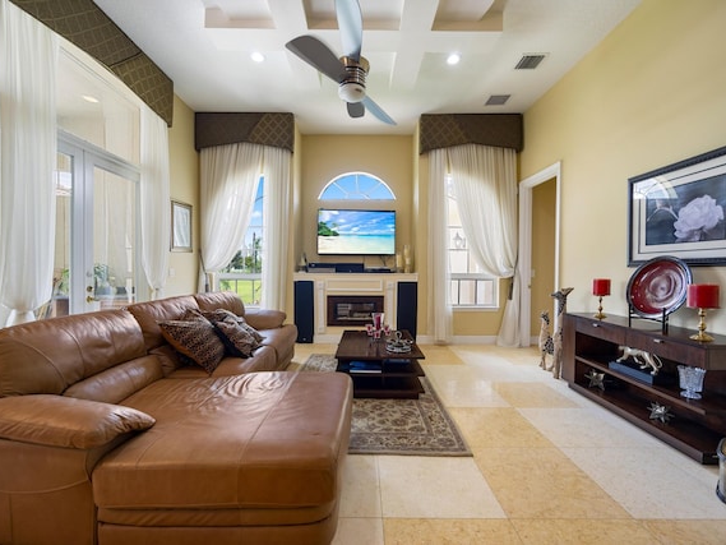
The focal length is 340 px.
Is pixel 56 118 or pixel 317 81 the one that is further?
pixel 317 81

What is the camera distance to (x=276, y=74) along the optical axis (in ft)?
12.3

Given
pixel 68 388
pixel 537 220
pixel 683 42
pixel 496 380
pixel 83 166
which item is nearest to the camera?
pixel 68 388

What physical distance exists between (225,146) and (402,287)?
325cm

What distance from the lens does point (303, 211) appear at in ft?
17.9

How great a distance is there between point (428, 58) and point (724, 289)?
308cm

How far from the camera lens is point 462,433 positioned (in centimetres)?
238

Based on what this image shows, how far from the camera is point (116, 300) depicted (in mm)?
3336

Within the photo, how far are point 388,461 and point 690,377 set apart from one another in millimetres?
1981

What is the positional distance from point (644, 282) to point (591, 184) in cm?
124

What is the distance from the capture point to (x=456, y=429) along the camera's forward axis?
7.92 feet

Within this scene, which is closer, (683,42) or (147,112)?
(683,42)

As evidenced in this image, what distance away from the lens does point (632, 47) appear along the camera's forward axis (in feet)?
9.40

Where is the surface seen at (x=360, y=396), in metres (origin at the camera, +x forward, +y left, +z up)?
(2.93, 0.02, -1.07)

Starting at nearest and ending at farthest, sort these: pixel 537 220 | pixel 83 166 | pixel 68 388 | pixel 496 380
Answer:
pixel 68 388 < pixel 83 166 < pixel 496 380 < pixel 537 220

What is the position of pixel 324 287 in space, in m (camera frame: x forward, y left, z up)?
(4.99, 0.56, -0.23)

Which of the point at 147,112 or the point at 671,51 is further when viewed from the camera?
the point at 147,112

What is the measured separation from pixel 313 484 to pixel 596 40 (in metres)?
4.25

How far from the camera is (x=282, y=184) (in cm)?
481

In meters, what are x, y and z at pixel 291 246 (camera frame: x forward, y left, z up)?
(4.91, 1.04, 0.37)

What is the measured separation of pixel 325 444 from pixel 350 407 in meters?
0.64

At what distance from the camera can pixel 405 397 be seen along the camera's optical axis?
9.62 feet

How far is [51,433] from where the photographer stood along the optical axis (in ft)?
3.95
